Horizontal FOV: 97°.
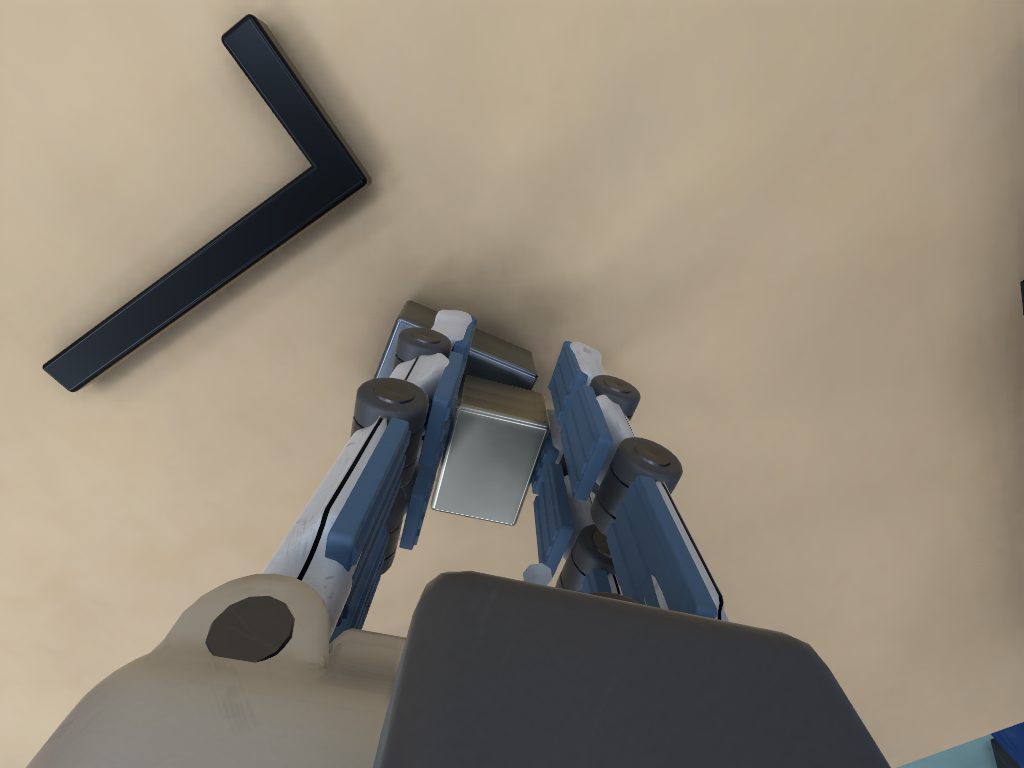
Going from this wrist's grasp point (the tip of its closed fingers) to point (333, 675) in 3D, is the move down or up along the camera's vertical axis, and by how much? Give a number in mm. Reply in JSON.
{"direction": "down", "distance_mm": 18}

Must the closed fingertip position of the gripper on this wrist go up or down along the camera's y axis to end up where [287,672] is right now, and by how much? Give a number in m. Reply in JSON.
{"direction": "down", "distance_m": 0.017}

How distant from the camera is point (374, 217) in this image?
6.60 inches

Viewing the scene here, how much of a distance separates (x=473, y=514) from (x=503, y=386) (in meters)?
0.047

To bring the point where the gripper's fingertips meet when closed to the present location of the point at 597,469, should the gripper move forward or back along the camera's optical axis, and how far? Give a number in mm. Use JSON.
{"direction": "back", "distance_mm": 41}

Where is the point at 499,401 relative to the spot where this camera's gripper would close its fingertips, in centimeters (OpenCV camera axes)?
(-0.1, -0.4, 0.4)

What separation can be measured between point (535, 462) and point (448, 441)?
0.030 meters

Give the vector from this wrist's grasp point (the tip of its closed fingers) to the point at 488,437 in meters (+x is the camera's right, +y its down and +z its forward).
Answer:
(-0.005, 0.007, -0.001)

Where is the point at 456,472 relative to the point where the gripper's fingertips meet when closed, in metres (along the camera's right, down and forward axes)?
(-0.016, 0.020, 0.005)

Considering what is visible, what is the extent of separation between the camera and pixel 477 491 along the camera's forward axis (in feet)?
0.517

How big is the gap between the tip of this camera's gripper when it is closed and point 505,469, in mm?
19

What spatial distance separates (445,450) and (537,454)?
3.1cm

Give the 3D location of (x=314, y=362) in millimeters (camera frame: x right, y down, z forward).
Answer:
(-82, -9, 190)

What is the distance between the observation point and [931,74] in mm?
160

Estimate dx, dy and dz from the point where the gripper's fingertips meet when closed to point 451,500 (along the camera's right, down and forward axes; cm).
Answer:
(-1.8, 3.1, 0.9)

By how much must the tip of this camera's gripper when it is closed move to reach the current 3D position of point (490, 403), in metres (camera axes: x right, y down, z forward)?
(-0.004, -0.004, 0.001)

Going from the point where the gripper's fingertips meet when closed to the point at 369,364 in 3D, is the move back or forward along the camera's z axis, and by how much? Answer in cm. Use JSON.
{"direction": "forward", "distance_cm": 4.2}

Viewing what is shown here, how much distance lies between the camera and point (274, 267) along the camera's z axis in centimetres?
17.3

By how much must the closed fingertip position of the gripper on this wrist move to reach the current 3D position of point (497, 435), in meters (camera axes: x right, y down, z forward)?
(-0.002, 0.007, -0.001)

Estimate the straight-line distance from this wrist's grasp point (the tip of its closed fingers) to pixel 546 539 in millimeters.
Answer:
43
